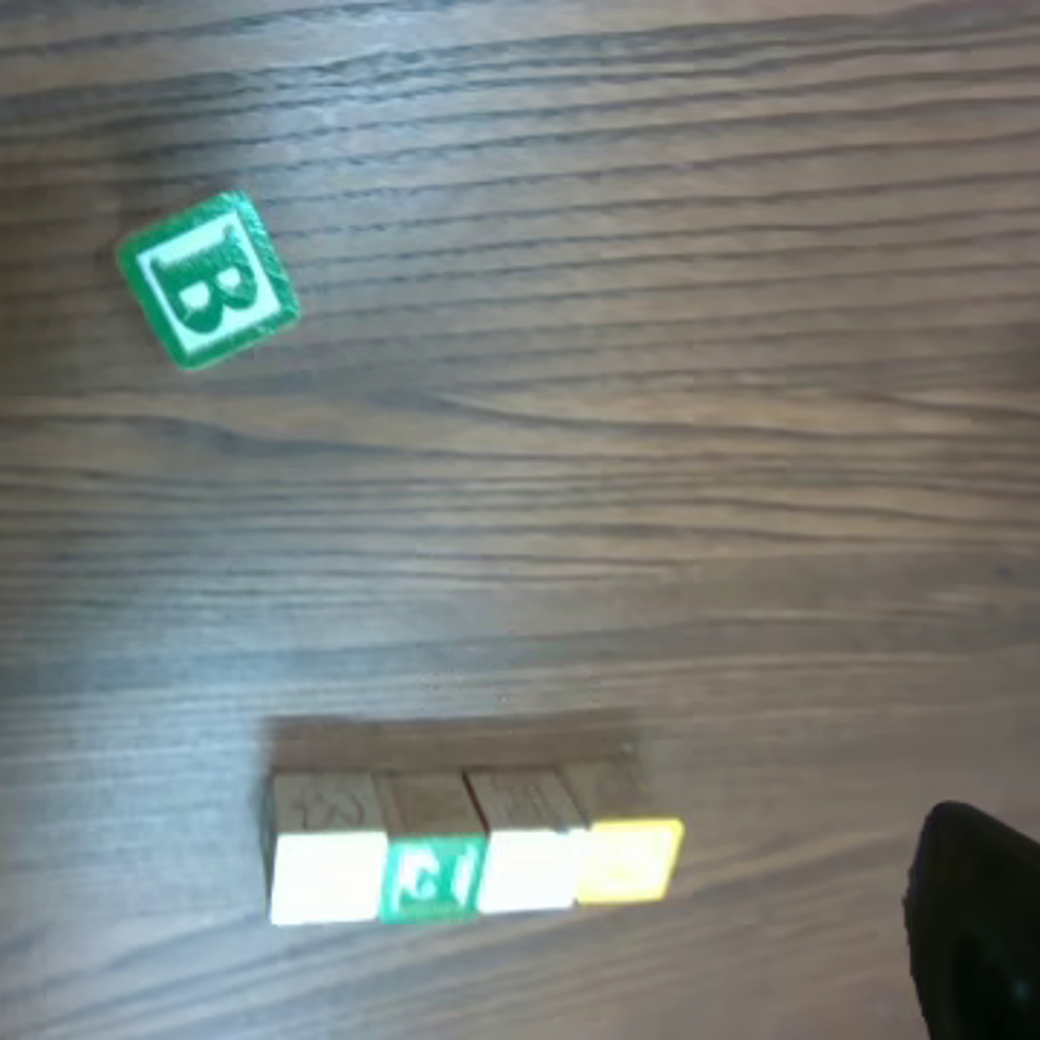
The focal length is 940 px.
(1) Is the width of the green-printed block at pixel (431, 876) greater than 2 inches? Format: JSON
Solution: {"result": false}
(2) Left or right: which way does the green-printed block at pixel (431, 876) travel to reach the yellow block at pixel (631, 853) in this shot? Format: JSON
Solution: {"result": "right"}
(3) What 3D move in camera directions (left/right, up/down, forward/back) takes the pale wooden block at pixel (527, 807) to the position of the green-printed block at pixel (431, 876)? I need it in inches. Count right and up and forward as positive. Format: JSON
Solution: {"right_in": -1.1, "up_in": -0.6, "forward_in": -0.5}
